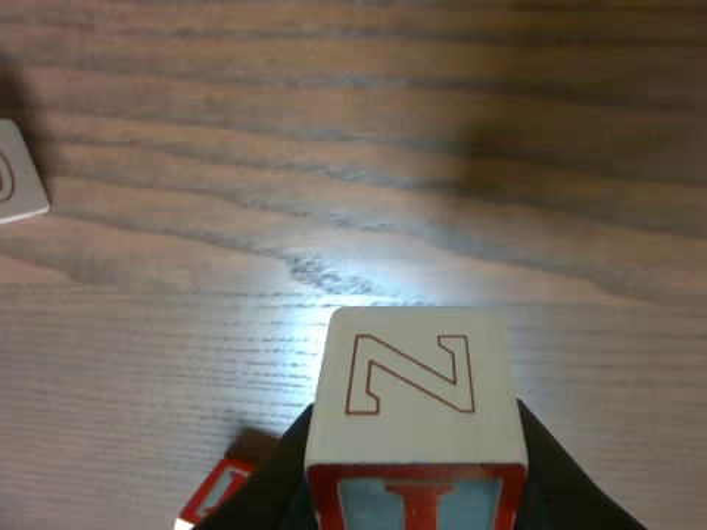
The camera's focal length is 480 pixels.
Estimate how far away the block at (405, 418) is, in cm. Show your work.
Physical size ~ 3.0 cm
Edges: (312, 418), (519, 418)
Size in pixels = 519 - 312 = 207 px
Depth = focal length * physical size / size in pixels = 480 * 3.0 / 207 = 7.0 cm
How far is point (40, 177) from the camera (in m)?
0.154
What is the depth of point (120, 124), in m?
0.145
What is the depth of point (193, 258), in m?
0.154
